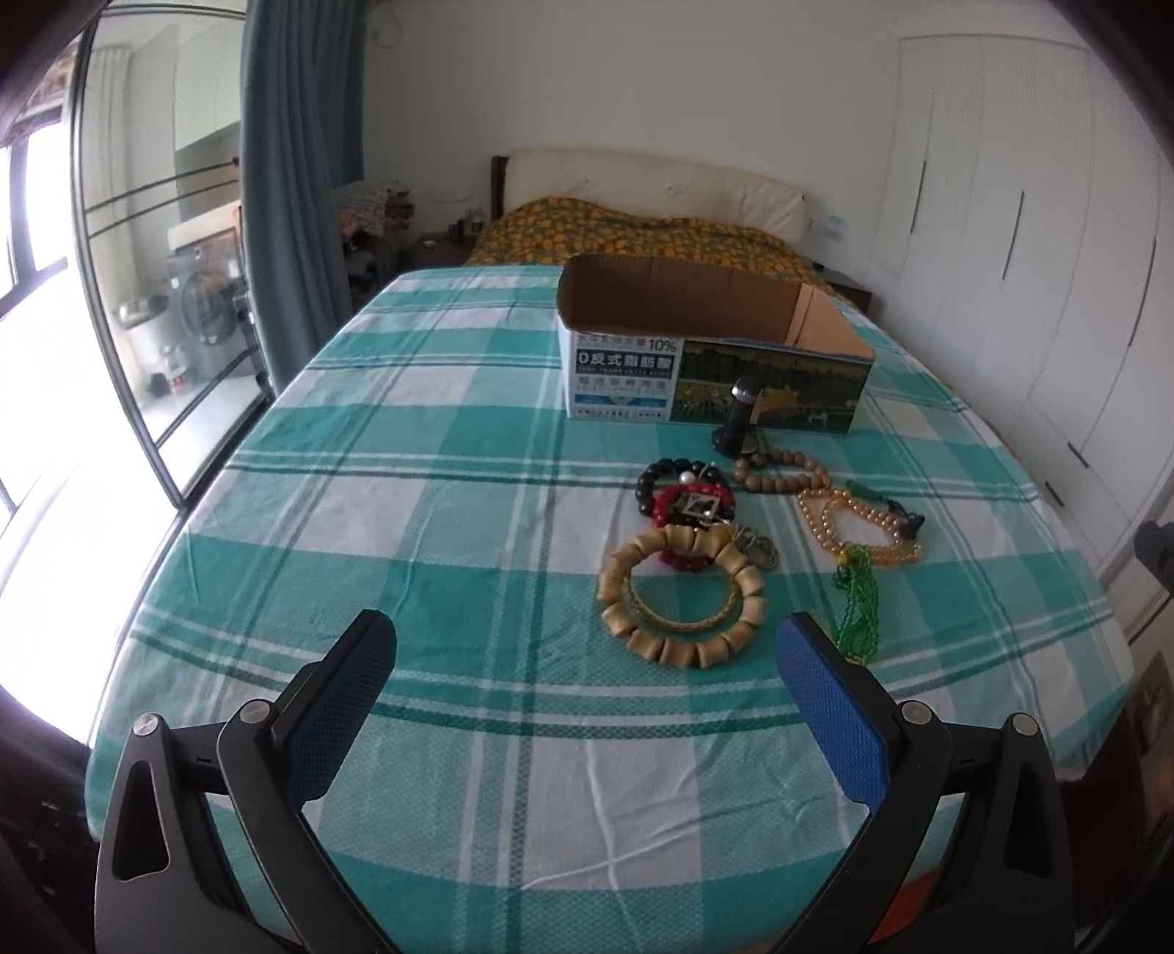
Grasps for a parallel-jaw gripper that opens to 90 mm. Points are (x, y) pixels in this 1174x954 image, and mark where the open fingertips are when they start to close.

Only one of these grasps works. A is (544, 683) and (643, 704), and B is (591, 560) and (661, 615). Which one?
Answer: B

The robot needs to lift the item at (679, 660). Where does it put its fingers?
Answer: [[608, 539], [668, 592]]

